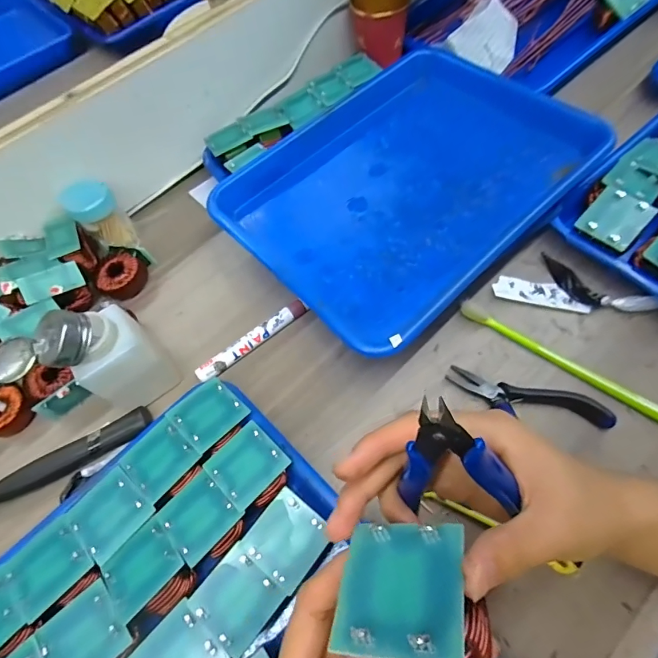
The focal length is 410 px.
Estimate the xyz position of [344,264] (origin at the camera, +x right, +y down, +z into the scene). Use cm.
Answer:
(1.4, -6.0, 38.5)

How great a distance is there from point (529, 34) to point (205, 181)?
48.0 cm

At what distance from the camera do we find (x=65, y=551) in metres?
0.281

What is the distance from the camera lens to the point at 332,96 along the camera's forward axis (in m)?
0.478

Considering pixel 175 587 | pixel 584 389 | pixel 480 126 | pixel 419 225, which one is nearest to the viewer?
pixel 175 587

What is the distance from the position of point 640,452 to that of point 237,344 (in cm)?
33.7

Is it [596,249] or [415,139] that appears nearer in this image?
[596,249]

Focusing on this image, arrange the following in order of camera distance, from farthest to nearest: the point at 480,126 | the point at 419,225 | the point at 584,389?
the point at 480,126, the point at 419,225, the point at 584,389

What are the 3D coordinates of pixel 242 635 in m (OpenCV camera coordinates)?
(-0.052, 0.184, 0.249)

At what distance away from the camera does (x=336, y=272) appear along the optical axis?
0.381m

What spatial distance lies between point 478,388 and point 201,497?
22.8 centimetres

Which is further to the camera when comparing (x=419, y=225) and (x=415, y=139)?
(x=415, y=139)

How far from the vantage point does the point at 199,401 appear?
12.47 inches

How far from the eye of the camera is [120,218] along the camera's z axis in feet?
1.450

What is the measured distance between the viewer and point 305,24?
1.626 ft

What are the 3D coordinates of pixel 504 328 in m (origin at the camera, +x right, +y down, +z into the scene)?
(0.155, -0.001, 0.366)

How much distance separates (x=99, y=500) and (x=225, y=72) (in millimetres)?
451

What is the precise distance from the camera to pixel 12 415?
0.359m

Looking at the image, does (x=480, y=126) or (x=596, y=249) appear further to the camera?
(x=480, y=126)

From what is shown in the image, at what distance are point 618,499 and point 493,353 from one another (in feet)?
0.594

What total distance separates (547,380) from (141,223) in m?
0.448

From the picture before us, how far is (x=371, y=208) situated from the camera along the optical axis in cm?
41.7

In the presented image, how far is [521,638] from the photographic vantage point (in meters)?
0.273
